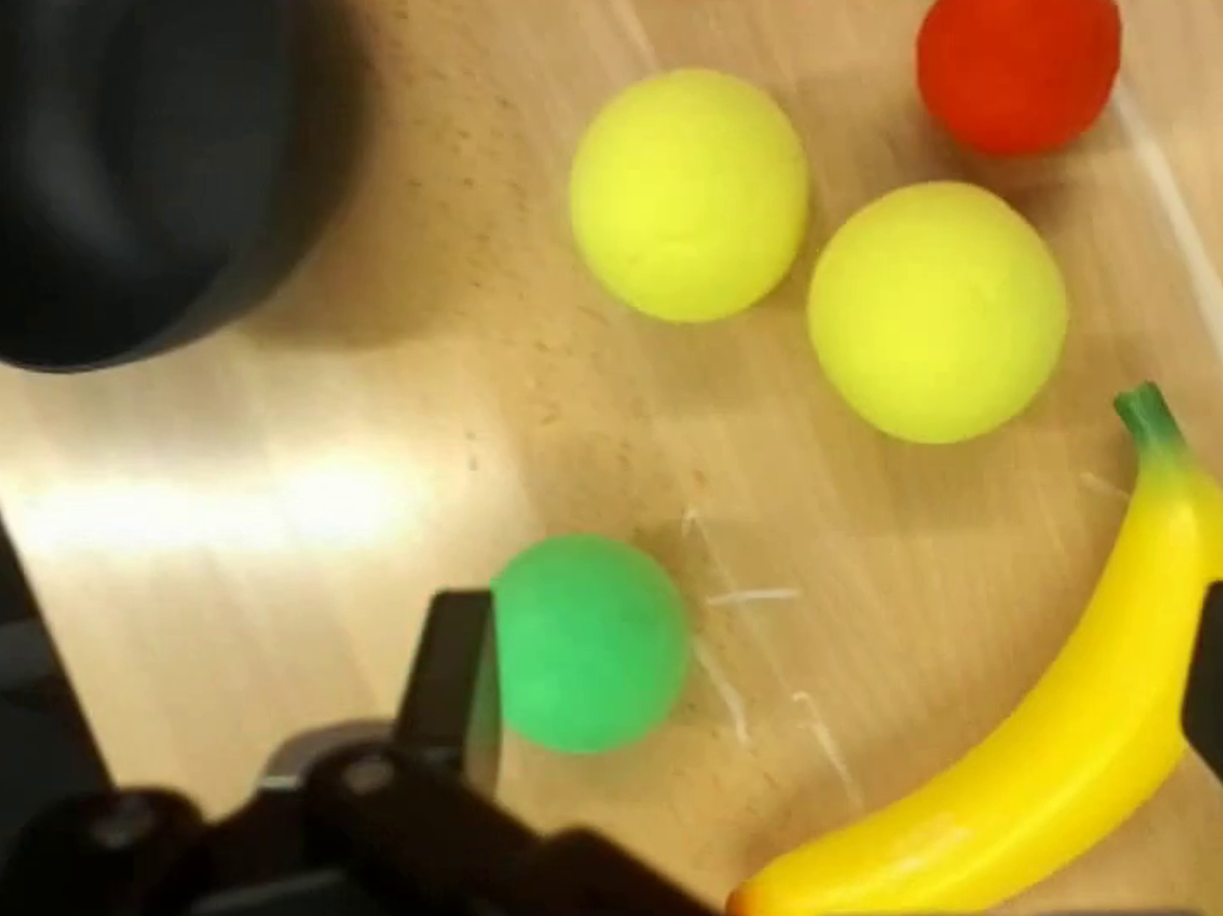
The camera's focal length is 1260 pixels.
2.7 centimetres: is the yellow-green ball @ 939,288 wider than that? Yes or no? yes
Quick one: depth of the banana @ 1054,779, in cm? around 29.7 centimetres
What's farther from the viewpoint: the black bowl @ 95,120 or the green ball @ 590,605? the black bowl
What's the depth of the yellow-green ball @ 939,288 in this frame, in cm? around 26.5 centimetres
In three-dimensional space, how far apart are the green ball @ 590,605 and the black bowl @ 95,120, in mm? around 239 millimetres
